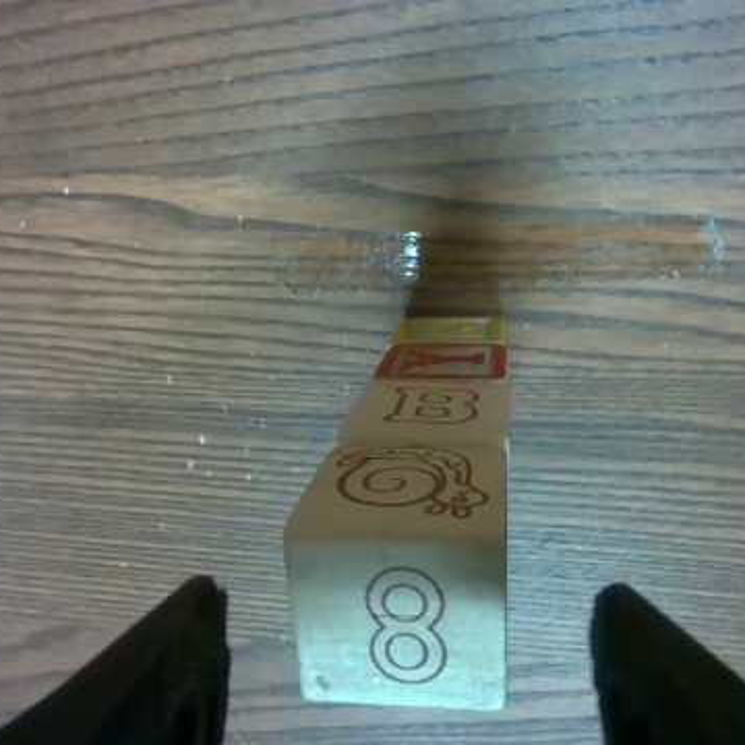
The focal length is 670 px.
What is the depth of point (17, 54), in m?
0.195
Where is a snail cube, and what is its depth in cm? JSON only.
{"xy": [398, 518], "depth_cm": 9.2}
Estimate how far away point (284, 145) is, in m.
0.194
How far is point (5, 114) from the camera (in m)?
0.200
